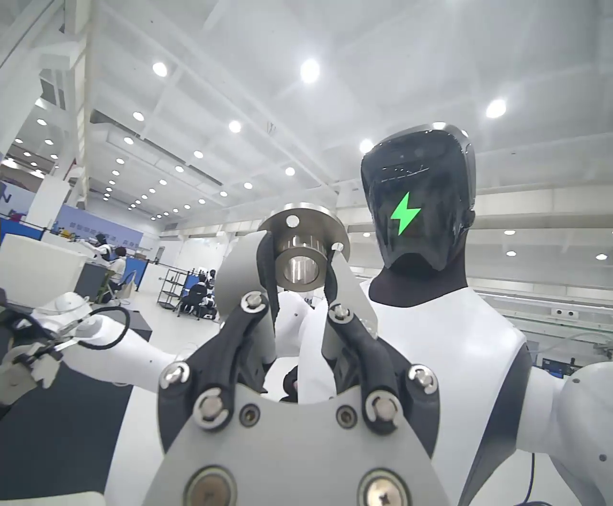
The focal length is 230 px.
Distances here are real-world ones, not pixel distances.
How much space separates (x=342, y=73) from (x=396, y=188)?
4.800m

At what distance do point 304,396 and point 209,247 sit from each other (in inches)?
305.74

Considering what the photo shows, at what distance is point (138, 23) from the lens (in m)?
3.644

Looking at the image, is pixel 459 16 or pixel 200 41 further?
pixel 200 41

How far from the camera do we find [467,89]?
367.1 centimetres

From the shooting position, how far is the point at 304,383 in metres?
0.335

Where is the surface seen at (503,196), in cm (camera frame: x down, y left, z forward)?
(-137.9, -477.0, 507.8)

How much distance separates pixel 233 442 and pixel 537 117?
5985mm

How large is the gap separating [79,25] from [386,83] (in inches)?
213.09

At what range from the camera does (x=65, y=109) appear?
4.934 metres

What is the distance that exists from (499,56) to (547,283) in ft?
19.603

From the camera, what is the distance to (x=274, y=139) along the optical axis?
549.5cm

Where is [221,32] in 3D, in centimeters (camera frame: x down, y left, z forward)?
(-380.9, 130.8, 365.7)

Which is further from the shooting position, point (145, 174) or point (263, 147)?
point (145, 174)

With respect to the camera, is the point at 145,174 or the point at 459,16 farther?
the point at 145,174

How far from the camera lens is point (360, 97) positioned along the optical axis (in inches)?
166.26

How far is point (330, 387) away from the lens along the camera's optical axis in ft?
0.937

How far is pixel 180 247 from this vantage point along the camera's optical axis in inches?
288.03

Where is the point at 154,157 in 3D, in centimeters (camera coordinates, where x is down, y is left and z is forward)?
(-301.5, 440.0, 681.9)

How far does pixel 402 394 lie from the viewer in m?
0.071

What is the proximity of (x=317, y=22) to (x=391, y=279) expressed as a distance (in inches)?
184.12

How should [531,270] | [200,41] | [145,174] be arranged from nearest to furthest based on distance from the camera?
1. [200,41]
2. [531,270]
3. [145,174]

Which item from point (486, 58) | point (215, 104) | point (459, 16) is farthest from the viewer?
point (215, 104)
